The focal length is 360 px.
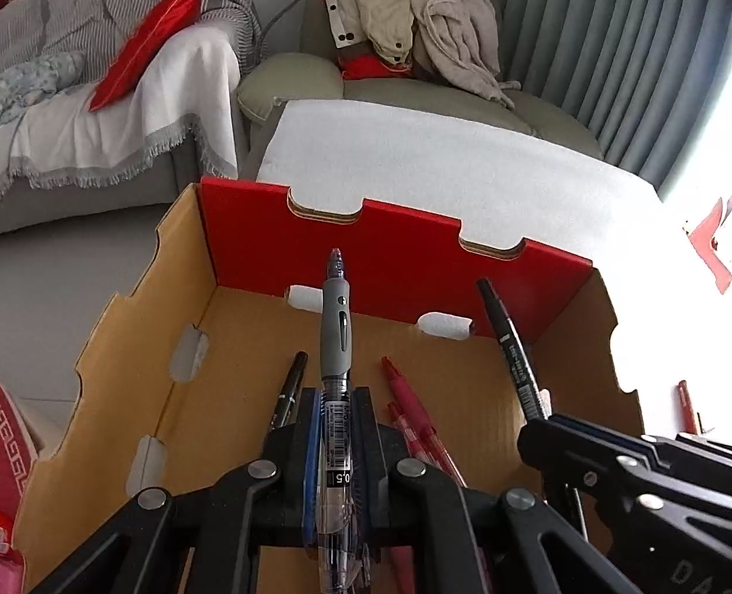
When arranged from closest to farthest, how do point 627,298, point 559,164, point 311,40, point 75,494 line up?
point 75,494, point 627,298, point 559,164, point 311,40

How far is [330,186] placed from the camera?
330 millimetres

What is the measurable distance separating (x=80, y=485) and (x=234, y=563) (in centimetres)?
10.4

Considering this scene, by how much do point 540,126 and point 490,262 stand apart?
2.776ft

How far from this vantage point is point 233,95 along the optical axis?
2.120 ft

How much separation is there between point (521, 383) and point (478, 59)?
3.647 feet

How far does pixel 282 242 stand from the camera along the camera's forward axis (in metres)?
0.195

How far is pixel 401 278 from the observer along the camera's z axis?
0.207 m

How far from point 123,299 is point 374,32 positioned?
1.031m

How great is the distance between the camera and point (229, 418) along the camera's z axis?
17.9 cm

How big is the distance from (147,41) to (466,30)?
0.858m

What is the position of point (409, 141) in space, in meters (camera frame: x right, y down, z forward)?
(0.056, -0.192, 0.415)

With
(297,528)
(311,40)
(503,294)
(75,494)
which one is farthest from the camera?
(311,40)

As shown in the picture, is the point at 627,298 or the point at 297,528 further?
the point at 627,298

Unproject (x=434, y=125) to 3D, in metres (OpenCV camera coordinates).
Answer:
(0.102, -0.245, 0.465)

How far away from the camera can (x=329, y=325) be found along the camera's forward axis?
0.436ft

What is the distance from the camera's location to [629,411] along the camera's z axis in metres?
0.134

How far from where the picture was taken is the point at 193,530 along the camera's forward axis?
5.9 cm

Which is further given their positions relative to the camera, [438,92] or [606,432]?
[438,92]

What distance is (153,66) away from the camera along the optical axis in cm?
54.0

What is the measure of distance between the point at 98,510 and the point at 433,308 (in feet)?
0.710

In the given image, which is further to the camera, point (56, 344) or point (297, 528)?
point (56, 344)

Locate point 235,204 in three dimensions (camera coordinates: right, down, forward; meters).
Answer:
(-0.068, -0.050, 0.177)
